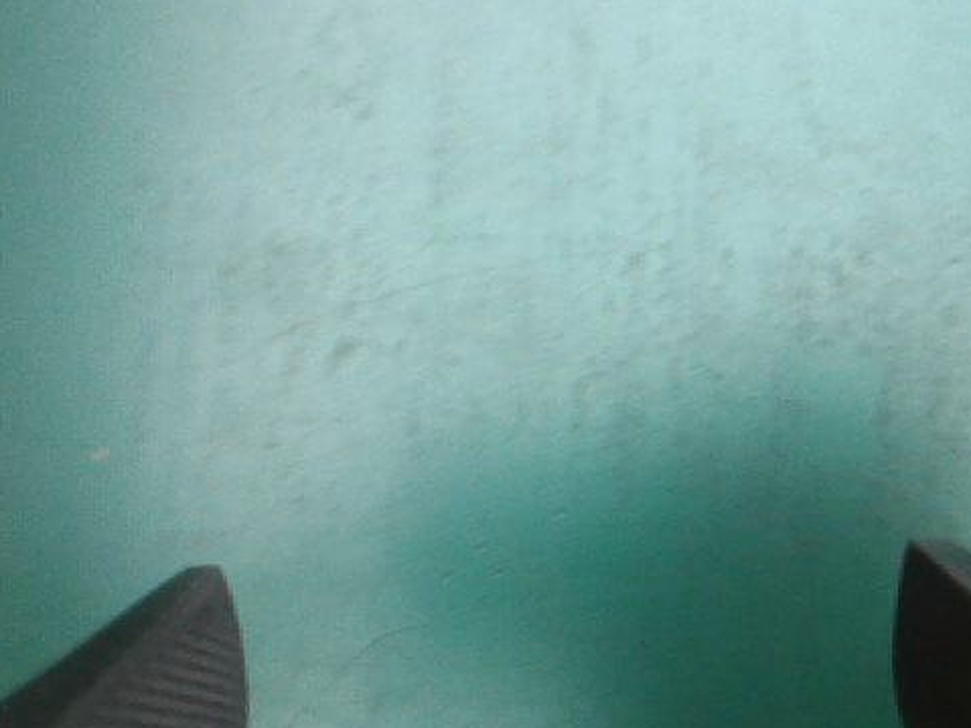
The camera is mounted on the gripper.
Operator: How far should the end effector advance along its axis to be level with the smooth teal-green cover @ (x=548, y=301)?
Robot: Looks like 226 millimeters.
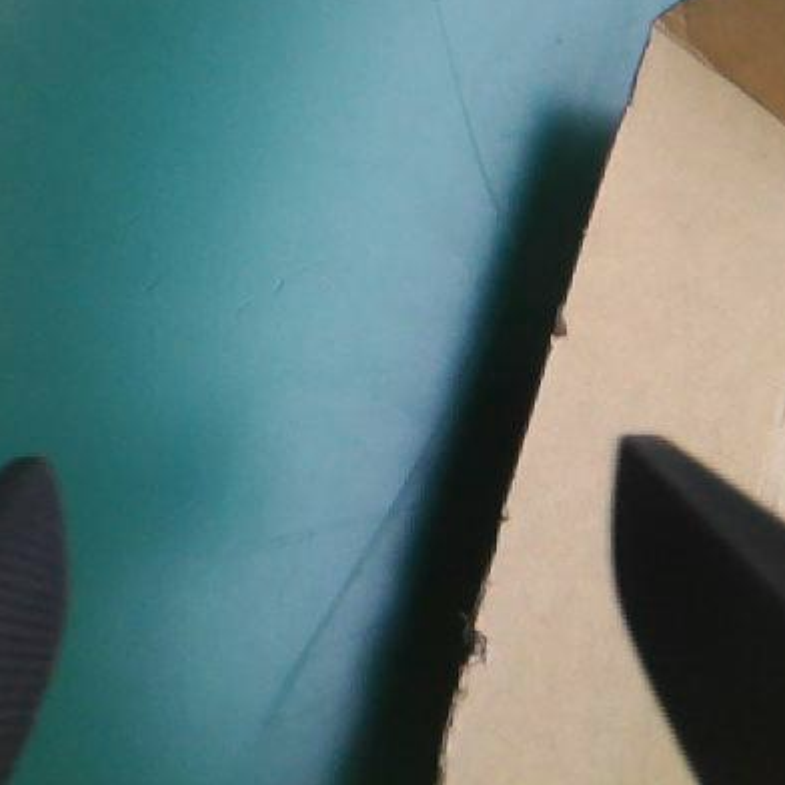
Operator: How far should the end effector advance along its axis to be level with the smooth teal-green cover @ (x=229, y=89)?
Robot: Looks like 183 millimeters.
